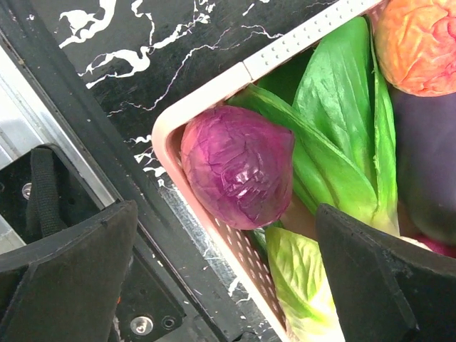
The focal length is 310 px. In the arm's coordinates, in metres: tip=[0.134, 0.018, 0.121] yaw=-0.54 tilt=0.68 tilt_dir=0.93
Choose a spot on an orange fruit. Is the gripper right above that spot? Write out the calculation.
Orange fruit: at (445, 39)
Going straight down, the gripper lands at: (222, 204)
Gap right in the picture ≈ 0.116 m
Gap up in the picture ≈ 0.085 m
Picture right, in the arm's axes = (cos(yaw), sin(yaw)) = (cos(-0.54), sin(-0.54)) = (0.858, -0.514)
Picture up, in the arm's axes = (-sin(yaw), cos(yaw)) = (0.514, 0.858)
Move = gap right × picture right + gap up × picture up = 0.116 × (0.858, -0.514) + 0.085 × (0.514, 0.858) = (0.143, 0.013) m
Goal = tip + move = (0.134, 0.018) + (0.143, 0.013) = (0.277, 0.031) m
Length of the move = √(0.143² + 0.013²) = 0.144 m
Lined up (within 0.02 m)? 0.144 ≥ 0.02, so no
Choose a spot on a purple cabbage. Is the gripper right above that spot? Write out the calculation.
Purple cabbage: at (239, 164)
Going straight down, the gripper lands at: (222, 204)
Gap right in the picture ≈ 0.008 m
Gap up in the picture ≈ 0.021 m
Picture right, in the arm's axes = (cos(yaw), sin(yaw)) = (cos(-0.54), sin(-0.54)) = (0.858, -0.514)
Picture up, in the arm's axes = (-sin(yaw), cos(yaw)) = (0.514, 0.858)
Move = gap right × picture right + gap up × picture up = 0.008 × (0.858, -0.514) + 0.021 × (0.514, 0.858) = (0.018, 0.014) m
Goal = tip + move = (0.134, 0.018) + (0.018, 0.014) = (0.152, 0.032) m
Length of the move = √(0.018² + 0.014²) = 0.023 m
Lined up (within 0.02 m)? 0.023 ≥ 0.02, so no
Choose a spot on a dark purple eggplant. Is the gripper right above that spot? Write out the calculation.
Dark purple eggplant: at (449, 171)
Going straight down, the gripper lands at: (222, 204)
Gap right in the picture ≈ 0.149 m
Gap up in the picture ≈ 0.010 m
Picture right, in the arm's axes = (cos(yaw), sin(yaw)) = (cos(-0.54), sin(-0.54)) = (0.858, -0.514)
Picture up, in the arm's axes = (-sin(yaw), cos(yaw)) = (0.514, 0.858)
Move = gap right × picture right + gap up × picture up = 0.149 × (0.858, -0.514) + 0.010 × (0.514, 0.858) = (0.133, -0.068) m
Goal = tip + move = (0.134, 0.018) + (0.133, -0.068) = (0.267, -0.050) m
Length of the move = √(0.133² + (-0.068)²) = 0.149 m
Lined up (within 0.02 m)? 0.149 ≥ 0.02, so no
